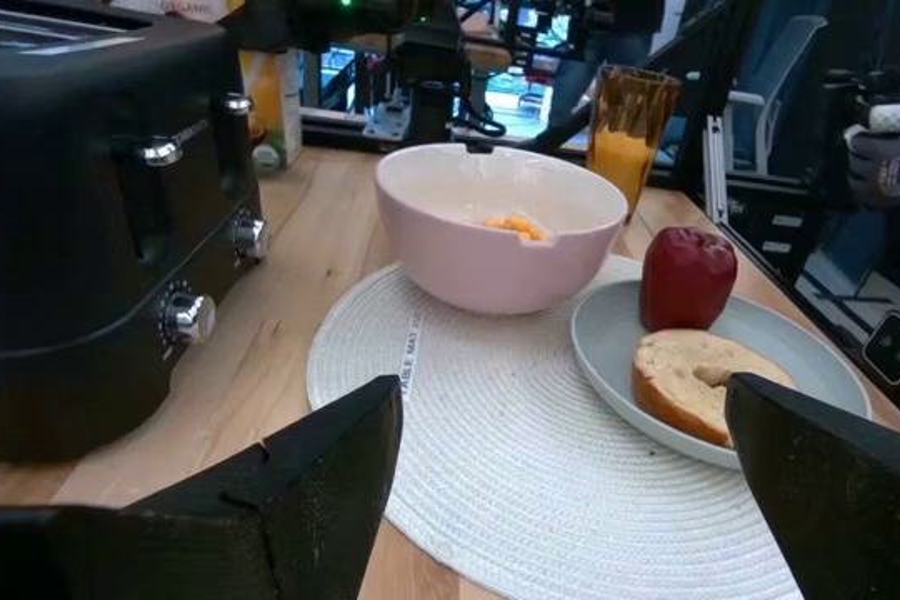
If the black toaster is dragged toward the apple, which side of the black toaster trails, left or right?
left
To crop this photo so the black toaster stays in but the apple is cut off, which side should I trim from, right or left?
right
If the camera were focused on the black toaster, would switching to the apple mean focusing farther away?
yes
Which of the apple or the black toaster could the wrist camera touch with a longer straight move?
the apple
